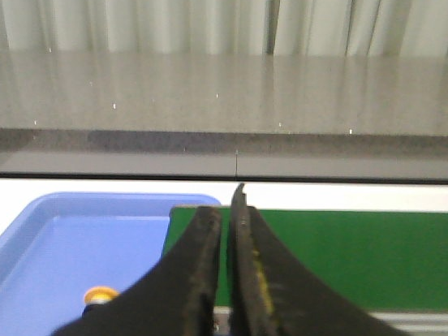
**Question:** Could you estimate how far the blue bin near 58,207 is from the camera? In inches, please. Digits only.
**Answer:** 22.3

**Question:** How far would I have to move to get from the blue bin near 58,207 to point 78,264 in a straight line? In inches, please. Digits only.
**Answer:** 4.5

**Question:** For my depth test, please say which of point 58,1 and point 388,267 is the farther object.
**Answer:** point 58,1

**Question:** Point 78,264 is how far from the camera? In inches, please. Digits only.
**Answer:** 19.2

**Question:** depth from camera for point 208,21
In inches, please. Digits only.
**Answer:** 43.0

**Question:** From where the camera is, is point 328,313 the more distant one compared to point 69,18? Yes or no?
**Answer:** No

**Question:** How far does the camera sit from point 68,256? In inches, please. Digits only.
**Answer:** 19.7

